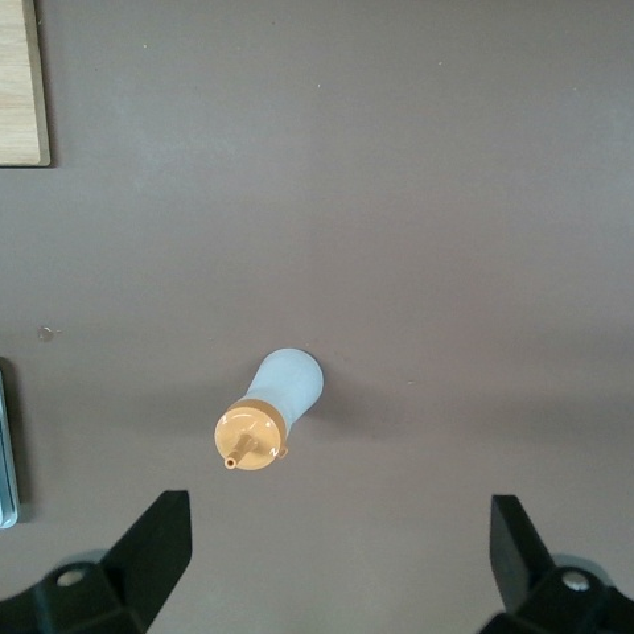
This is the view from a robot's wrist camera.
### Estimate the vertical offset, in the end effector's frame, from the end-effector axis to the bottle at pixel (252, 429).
Down: 2.0 in

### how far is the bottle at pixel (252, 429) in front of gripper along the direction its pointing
8.9 in

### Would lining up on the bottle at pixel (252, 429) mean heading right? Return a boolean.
False

